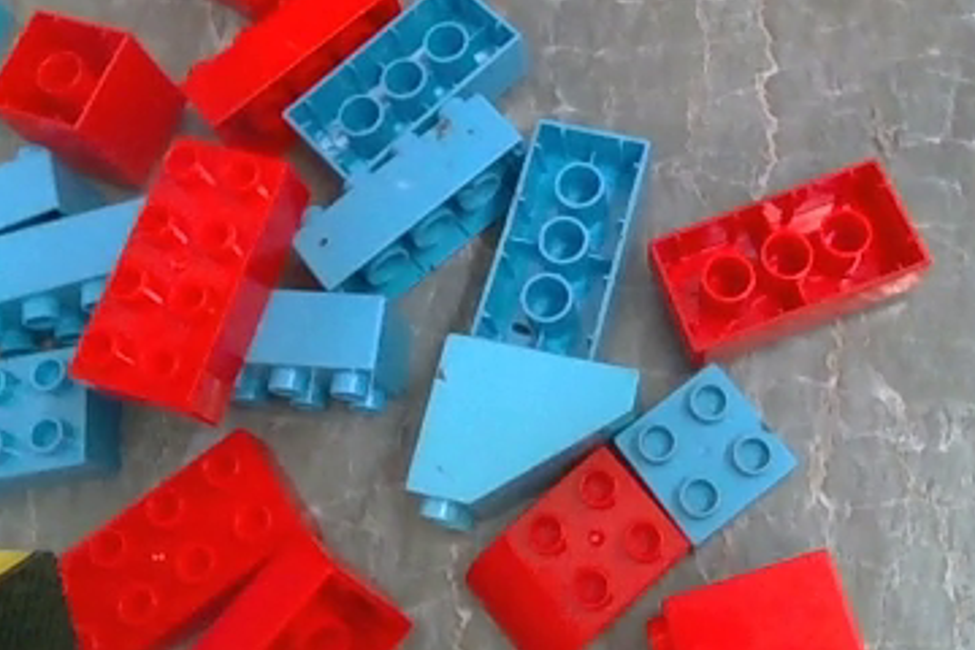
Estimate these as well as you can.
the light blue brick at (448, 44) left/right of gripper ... left
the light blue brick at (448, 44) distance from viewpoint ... 12.1 inches
